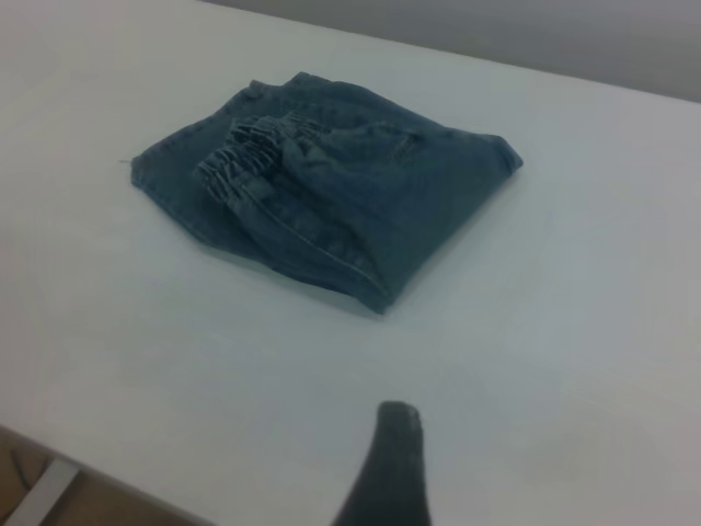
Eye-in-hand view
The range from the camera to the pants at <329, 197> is 0.508 meters.
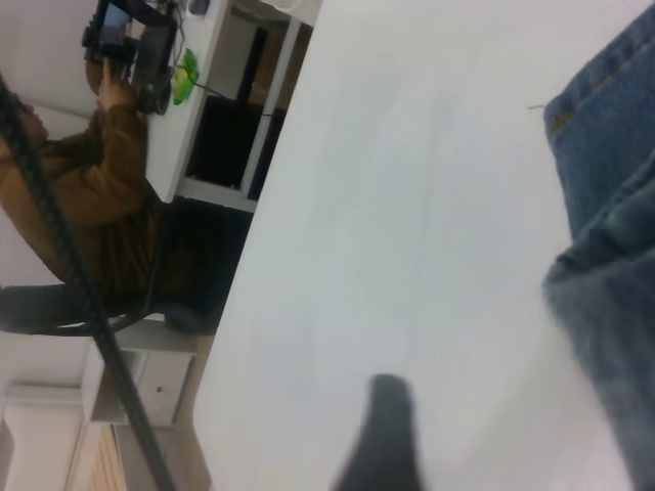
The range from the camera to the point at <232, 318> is 0.647 meters.
